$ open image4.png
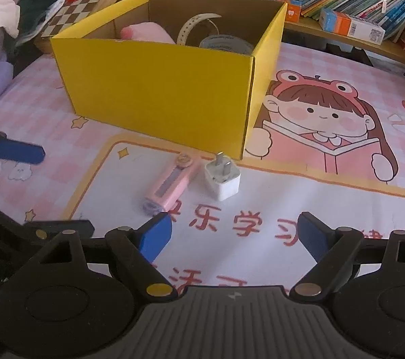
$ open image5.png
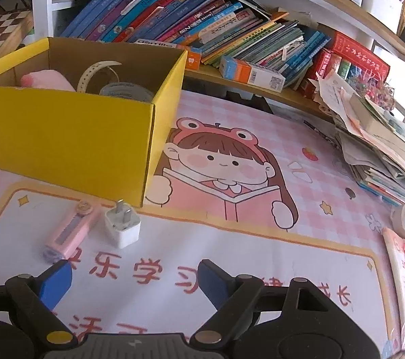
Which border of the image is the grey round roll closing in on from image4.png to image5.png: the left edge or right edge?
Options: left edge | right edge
left edge
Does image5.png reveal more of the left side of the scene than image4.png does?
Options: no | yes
no
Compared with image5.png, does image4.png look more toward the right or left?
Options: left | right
left
